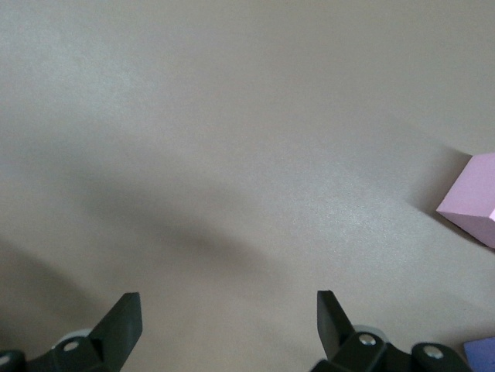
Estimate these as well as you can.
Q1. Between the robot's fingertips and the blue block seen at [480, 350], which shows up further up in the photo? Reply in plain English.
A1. In the photo, the robot's fingertips appear further up.

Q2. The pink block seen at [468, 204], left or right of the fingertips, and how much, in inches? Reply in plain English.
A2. The left/right gap between the gripper fingers and the pink block seen at [468, 204] measures 7 in to the right.

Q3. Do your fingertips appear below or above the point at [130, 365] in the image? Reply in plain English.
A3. The fingertips appear above the point at [130, 365] in the image.

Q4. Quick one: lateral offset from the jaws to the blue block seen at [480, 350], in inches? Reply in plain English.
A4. For the fingers to line up with the blue block seen at [480, 350], the hand should shift 8 in to the right.

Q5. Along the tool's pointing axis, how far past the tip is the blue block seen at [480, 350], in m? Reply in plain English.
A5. Looking down the gripper's axis, the fingertips are behind the blue block seen at [480, 350] by 0.08 m.

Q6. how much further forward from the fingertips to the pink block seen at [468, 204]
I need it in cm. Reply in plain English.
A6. The fingertips would draw level with the pink block seen at [468, 204] after a forward move of 8 cm.

